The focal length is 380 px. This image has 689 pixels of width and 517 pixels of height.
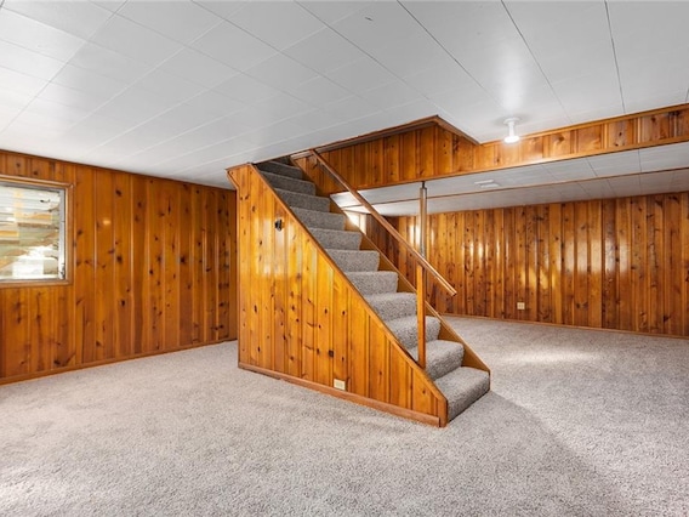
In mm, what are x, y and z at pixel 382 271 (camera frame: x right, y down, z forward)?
(411, 138, 4078)

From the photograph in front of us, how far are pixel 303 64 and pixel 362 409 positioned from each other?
2371mm

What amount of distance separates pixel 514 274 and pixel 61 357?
273 inches

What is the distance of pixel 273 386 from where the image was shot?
3419 mm

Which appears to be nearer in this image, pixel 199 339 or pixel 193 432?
pixel 193 432

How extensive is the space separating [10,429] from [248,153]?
111 inches

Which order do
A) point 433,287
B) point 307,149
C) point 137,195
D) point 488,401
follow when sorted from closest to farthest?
1. point 488,401
2. point 307,149
3. point 137,195
4. point 433,287

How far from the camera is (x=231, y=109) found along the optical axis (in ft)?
8.61

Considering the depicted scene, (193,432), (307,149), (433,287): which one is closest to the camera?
(193,432)

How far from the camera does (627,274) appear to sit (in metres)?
5.94

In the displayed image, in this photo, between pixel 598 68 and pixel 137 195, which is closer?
pixel 598 68

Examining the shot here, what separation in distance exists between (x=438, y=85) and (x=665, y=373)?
3696mm

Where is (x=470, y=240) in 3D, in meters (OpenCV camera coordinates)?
(2.52, -0.35, 7.62)

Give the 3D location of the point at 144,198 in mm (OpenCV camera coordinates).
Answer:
(-2455, -738, 4585)

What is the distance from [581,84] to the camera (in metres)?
2.27

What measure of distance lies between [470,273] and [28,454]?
7.04 meters

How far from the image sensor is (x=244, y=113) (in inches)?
106

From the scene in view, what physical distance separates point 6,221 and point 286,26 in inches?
145

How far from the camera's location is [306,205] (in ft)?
13.7

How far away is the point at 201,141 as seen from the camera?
3.30 m

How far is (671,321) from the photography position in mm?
5585

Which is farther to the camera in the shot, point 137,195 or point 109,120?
point 137,195

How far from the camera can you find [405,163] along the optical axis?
371cm
